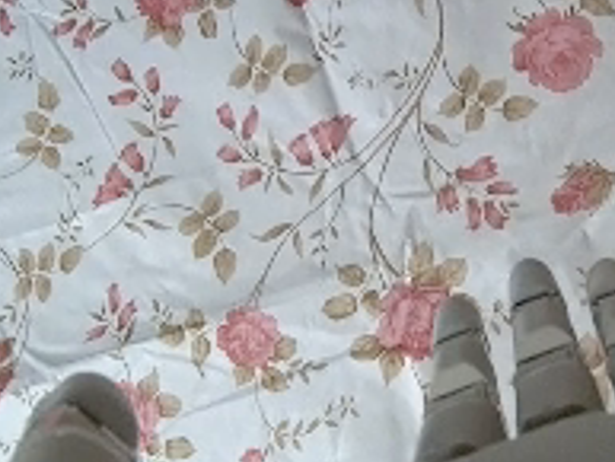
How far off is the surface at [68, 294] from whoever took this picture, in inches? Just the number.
25.0
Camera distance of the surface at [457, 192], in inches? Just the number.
20.3
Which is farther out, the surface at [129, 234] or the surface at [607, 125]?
surface at [129, 234]
